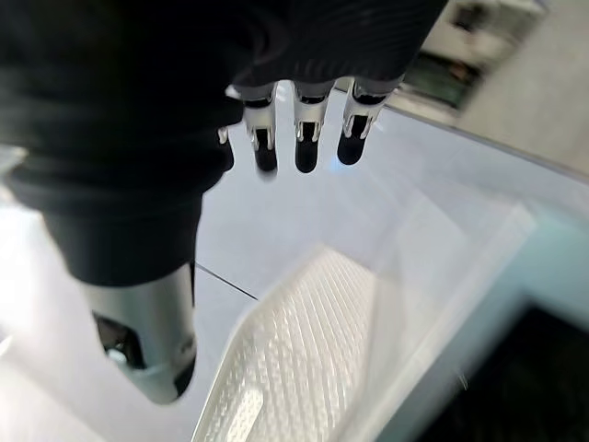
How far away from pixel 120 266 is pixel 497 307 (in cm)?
24.1

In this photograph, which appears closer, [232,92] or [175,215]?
[175,215]

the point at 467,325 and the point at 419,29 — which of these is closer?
the point at 419,29

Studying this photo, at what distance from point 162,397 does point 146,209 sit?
0.063 meters

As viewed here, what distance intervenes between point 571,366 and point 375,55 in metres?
0.243

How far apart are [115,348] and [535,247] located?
0.793 ft

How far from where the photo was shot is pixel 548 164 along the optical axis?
55.1 cm

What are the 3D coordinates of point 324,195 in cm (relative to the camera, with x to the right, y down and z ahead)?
(11.8, -10.1, 74.0)

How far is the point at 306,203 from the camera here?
763 millimetres

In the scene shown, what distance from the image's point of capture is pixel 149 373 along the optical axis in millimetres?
75

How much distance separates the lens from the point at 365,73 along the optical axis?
0.092 meters

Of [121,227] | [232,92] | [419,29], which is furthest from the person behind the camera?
[232,92]

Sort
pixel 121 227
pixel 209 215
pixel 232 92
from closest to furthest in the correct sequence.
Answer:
pixel 121 227, pixel 232 92, pixel 209 215

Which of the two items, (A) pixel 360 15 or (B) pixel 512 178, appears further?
(B) pixel 512 178

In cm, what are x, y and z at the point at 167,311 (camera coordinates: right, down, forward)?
(-2.6, 1.8, 6.8)

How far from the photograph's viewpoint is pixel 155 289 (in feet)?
0.203

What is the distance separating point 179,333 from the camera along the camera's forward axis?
0.074 m

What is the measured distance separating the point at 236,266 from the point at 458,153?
63.6 centimetres

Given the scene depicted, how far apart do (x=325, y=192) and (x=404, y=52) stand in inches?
26.07

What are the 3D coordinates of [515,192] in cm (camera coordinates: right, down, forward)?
(47.1, -8.4, 57.4)

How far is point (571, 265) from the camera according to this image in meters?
0.182

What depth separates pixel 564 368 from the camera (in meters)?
0.192

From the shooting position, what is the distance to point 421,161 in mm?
636
